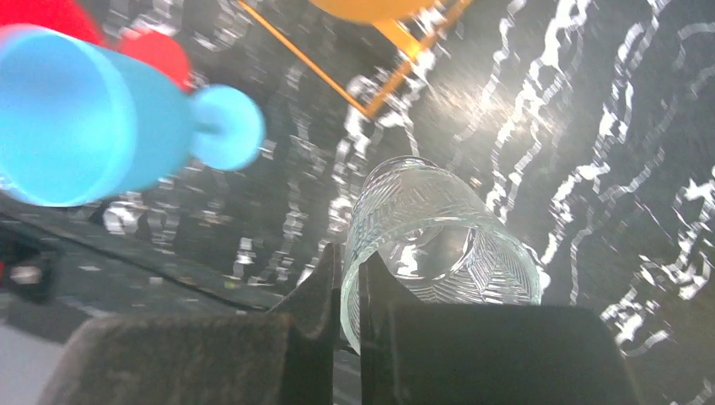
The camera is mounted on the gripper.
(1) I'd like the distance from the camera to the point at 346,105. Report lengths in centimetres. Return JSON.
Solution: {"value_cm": 31.1}
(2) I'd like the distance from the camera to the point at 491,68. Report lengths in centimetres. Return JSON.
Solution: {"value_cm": 29.0}
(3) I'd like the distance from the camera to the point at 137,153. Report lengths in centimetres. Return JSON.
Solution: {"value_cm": 17.4}
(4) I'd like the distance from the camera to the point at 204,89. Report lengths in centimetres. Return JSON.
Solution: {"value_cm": 32.6}
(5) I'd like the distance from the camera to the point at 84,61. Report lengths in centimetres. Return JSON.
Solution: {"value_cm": 17.4}
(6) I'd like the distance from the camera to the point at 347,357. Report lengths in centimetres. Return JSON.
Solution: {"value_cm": 35.7}
